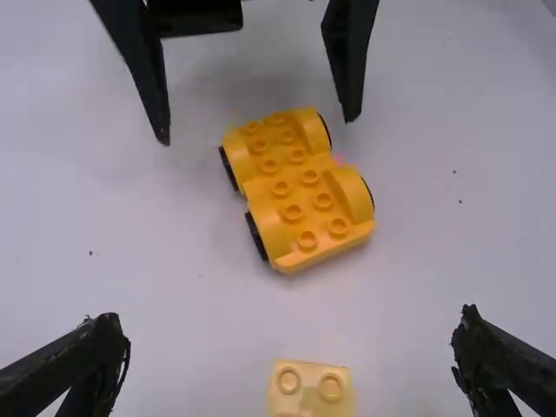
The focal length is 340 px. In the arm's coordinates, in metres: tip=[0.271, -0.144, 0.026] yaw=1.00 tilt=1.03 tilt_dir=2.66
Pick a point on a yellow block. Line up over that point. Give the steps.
Yellow block: at (304, 388)
Going straight down, the gripper lands at: (304, 361)
Offset right in the image ≈ -0.001 m
Offset up in the image ≈ -0.010 m
Image right, in the arm's axes = (cos(yaw), sin(yaw)) = (cos(1.00), sin(1.00)) = (0.540, 0.841)
Image up, in the arm's axes = (-sin(yaw), cos(yaw)) = (-0.841, 0.540)
Move = offset right · image right + offset up · image up = -0.001 · (0.540, 0.841) + (-0.010) · (-0.841, 0.540) = (0.008, -0.006) m
New position = tip + move = (0.271, -0.144) + (0.008, -0.006) = (0.279, -0.150) m
Distance to move = √(0.008² + (-0.006)²) = 0.010 m
Lined up before the move (within 0.02 m)? 0.010 < 0.02, so yes
